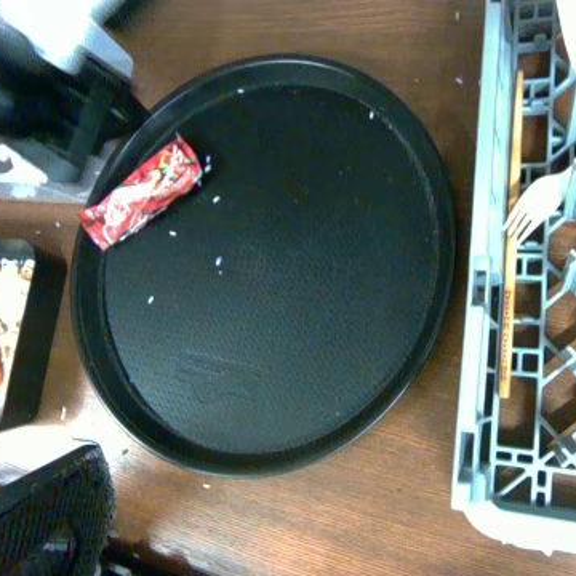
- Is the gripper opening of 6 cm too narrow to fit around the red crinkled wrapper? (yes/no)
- No
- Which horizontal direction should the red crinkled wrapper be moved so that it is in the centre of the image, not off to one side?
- Right
